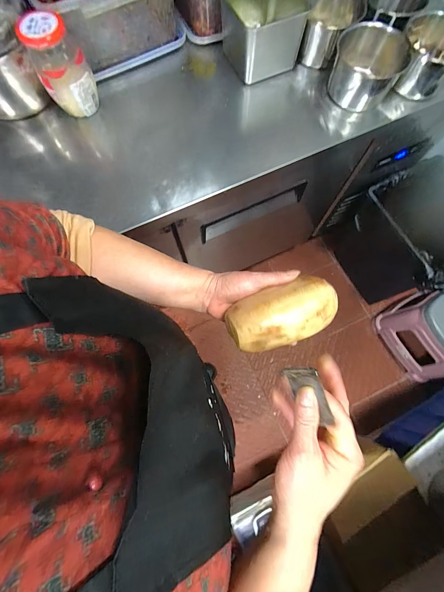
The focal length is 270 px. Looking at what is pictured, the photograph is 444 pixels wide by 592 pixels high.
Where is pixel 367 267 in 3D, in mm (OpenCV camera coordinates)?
(664, -131, 1235)

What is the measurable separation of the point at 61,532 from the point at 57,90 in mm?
707

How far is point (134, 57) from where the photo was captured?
2.066 feet

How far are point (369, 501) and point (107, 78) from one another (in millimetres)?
1161

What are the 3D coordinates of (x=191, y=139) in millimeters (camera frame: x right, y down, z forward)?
(-76, -395, 684)

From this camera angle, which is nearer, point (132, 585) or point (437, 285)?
point (132, 585)

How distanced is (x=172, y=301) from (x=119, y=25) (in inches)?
24.53

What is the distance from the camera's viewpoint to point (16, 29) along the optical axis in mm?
469

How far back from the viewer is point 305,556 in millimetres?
218

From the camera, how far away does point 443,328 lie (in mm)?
924

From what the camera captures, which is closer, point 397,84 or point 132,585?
point 132,585

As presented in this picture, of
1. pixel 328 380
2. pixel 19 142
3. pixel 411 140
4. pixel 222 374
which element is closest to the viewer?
pixel 328 380

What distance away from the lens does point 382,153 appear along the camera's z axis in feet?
2.50

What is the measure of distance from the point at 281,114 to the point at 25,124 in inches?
23.38

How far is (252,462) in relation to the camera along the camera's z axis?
43.65 inches

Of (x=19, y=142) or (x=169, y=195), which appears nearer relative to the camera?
(x=169, y=195)

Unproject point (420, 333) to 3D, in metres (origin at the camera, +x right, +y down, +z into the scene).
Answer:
(0.723, 0.138, 0.988)

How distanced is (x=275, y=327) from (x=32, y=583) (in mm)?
250

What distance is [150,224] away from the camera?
22.35 inches

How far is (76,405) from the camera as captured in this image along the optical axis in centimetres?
17.2

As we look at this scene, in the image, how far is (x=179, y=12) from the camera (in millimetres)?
609

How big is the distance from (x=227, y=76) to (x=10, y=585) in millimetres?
824

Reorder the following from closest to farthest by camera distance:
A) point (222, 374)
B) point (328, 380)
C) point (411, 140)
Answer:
point (328, 380) < point (411, 140) < point (222, 374)
